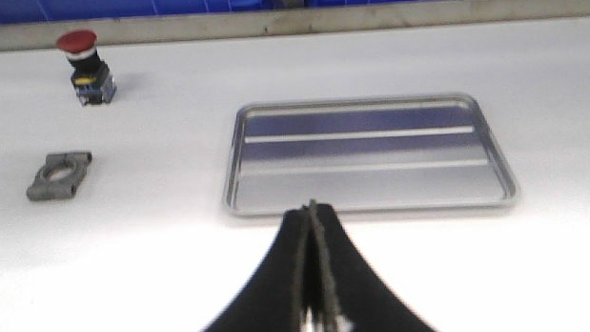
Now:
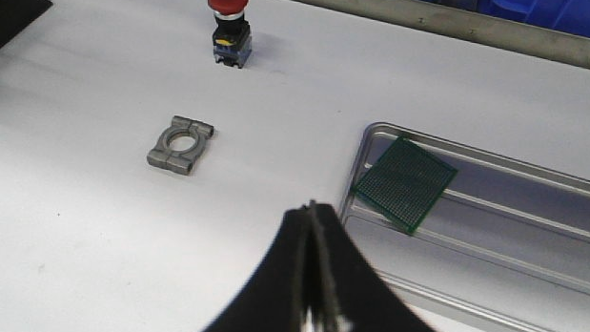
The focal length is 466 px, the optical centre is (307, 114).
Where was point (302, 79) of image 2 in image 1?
[172, 96]
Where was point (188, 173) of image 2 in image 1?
[72, 195]
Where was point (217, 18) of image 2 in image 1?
[71, 61]
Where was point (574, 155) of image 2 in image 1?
[413, 85]
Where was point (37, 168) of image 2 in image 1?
out of view
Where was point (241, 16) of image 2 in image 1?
[94, 53]
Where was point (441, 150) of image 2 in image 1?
[308, 110]
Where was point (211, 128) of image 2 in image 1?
[87, 154]
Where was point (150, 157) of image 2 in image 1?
[29, 193]
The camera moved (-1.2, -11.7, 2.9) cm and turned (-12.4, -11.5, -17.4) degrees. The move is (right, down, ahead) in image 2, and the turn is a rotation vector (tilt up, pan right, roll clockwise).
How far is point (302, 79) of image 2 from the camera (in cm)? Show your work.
In image 1: (172, 96)
Lens distortion: small
With the camera's turn undone = (172, 96) rotated by (12.4, 11.5, 17.4) degrees = (291, -30)
Shift in y = -30 - 79 = -109 px
Pixels from centre = -30 - 114 = -144 px
Depth = (focal length * move down - pixels from centre * move ahead) / shift = (466 * (-11.7) - (-144) * 2.9) / (-109) = (-5452.2 - (-417.6)) / (-109) = -5034.6 / (-109) = 46.2 cm
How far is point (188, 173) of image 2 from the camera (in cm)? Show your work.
In image 1: (72, 195)
Lens distortion: small
With the camera's turn undone = (72, 195) rotated by (12.4, 11.5, 17.4) degrees = (181, 37)
Shift in y = 37 - 173 = -136 px
Pixels from centre = 37 - 114 = -77 px
Depth = (focal length * move down - pixels from centre * move ahead) / shift = (466 * (-11.7) - (-77) * 2.9) / (-136) = (-5452.2 - (-223.3)) / (-136) = -5228.9 / (-136) = 38.4 cm
